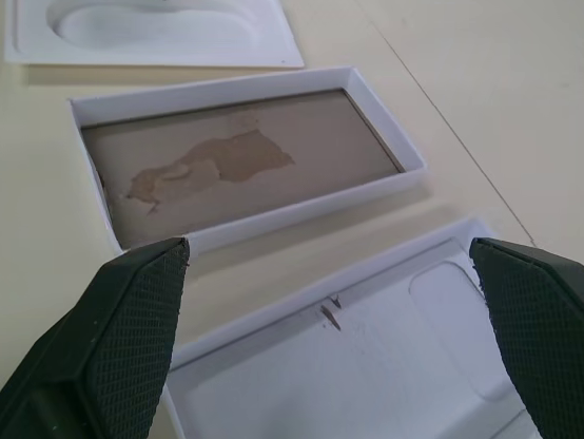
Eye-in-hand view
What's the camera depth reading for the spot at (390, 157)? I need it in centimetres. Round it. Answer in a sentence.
The z-distance from the camera to the spot at (390, 157) is 26 cm.
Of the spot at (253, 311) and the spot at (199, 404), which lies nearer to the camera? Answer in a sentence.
From the camera's viewpoint, the closer of the spot at (253, 311) and the spot at (199, 404) is the spot at (199, 404).
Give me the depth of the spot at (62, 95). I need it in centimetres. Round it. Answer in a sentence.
Looking through the camera, the spot at (62, 95) is about 23 cm away.
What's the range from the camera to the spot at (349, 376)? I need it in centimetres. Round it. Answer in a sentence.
The spot at (349, 376) sits 18 cm from the camera.
